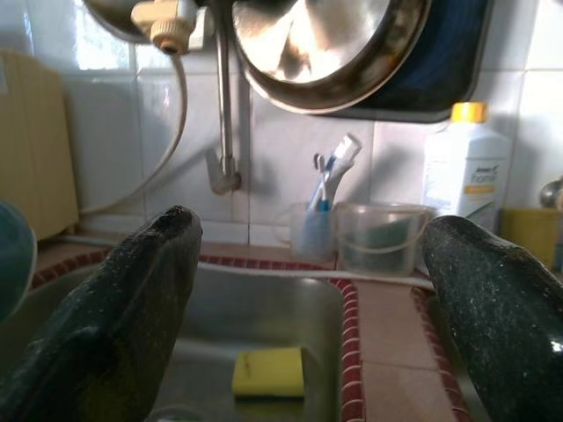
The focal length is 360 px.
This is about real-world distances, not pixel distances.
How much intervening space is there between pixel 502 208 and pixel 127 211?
59.5 centimetres

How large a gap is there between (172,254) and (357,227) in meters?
0.382

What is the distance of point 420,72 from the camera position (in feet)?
1.466

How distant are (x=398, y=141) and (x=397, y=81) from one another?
95mm

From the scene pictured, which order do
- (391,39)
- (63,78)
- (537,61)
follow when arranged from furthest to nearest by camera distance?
(63,78) > (537,61) > (391,39)

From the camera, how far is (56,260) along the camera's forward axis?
1.656 feet

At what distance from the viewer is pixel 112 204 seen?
2.013ft

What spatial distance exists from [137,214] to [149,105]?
0.185 m

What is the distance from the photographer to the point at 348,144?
45.1cm

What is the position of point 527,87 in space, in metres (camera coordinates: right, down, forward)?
(0.330, -0.157, 0.475)

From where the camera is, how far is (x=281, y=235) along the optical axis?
0.577m

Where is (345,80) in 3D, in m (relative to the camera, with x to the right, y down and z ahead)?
(0.080, -0.156, 0.446)

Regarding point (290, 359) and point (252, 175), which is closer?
point (290, 359)

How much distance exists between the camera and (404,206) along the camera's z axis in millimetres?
500

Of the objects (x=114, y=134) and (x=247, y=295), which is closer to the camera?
(x=247, y=295)

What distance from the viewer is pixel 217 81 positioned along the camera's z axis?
1.793 ft

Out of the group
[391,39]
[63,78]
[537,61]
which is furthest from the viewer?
[63,78]

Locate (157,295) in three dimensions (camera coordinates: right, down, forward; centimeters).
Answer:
(-2.4, 1.8, 6.9)

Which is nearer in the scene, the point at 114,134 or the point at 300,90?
the point at 300,90

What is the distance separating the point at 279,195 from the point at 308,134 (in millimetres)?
105

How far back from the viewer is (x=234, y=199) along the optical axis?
1.906ft

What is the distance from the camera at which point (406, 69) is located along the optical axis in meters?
0.446

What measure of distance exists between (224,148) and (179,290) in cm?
46.7
